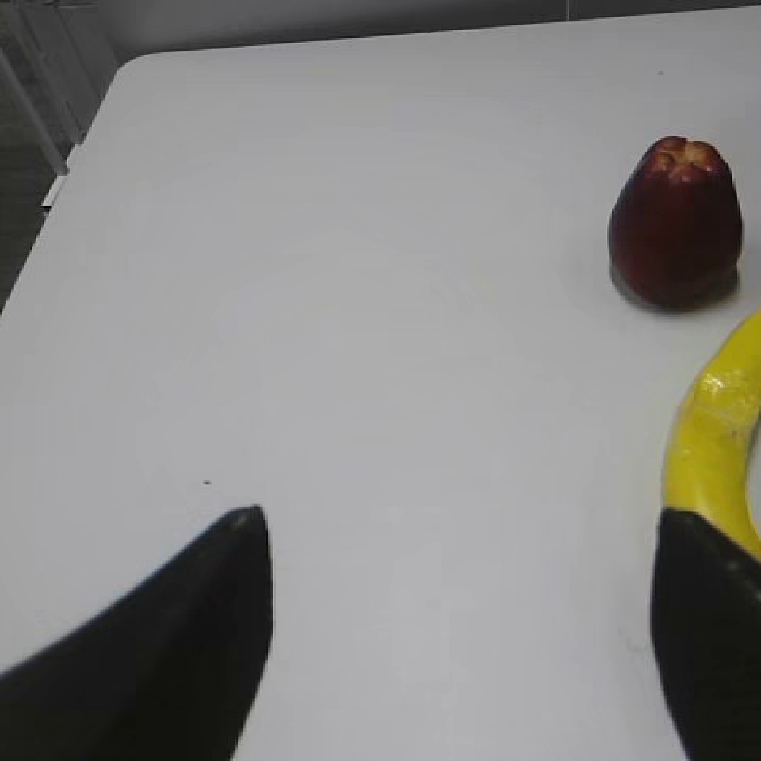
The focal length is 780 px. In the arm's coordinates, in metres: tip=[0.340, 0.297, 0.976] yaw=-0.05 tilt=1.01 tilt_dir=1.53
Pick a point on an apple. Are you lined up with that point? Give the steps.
Apple: at (676, 221)
Where the gripper would land, going straight down: below the picture
Gap right in the picture ≈ 0.114 m
Gap up in the picture ≈ 0.258 m
Picture right, in the arm's axes = (cos(yaw), sin(yaw)) = (cos(-0.05), sin(-0.05)) = (0.999, -0.050)
Picture up, in the arm's axes = (-sin(yaw), cos(yaw)) = (0.050, 0.999)
Move = gap right × picture right + gap up × picture up = 0.114 × (0.999, -0.050) + 0.258 × (0.050, 0.999) = (0.127, 0.252) m
New position = tip + move = (0.340, 0.297) + (0.127, 0.252) = (0.467, 0.549) m
Length of the move = √(0.127² + 0.252²) = 0.282 m
Lined up (within 0.02 m)? 0.282 ≥ 0.02, so no
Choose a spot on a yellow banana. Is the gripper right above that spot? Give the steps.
Yellow banana: at (726, 422)
Where the gripper would land, going straight down: below the picture
Gap right in the picture ≈ 0.122 m
Gap up in the picture ≈ 0.145 m
Picture right, in the arm's axes = (cos(yaw), sin(yaw)) = (cos(-0.05), sin(-0.05)) = (0.999, -0.050)
Picture up, in the arm's axes = (-sin(yaw), cos(yaw)) = (0.050, 0.999)
Move = gap right × picture right + gap up × picture up = 0.122 × (0.999, -0.050) + 0.145 × (0.050, 0.999) = (0.129, 0.139) m
New position = tip + move = (0.340, 0.297) + (0.129, 0.139) = (0.469, 0.436) m
Length of the move = √(0.129² + 0.139²) = 0.190 m
Lined up (within 0.02 m)? 0.190 ≥ 0.02, so no
